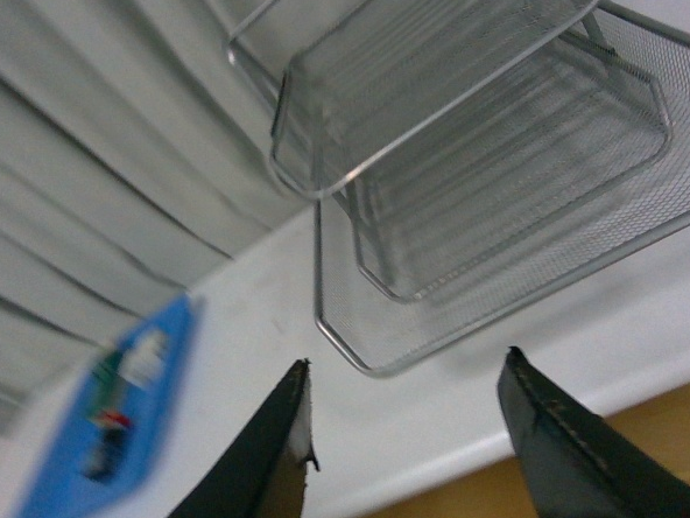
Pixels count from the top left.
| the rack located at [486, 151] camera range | 525 millimetres |
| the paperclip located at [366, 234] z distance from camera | not found |
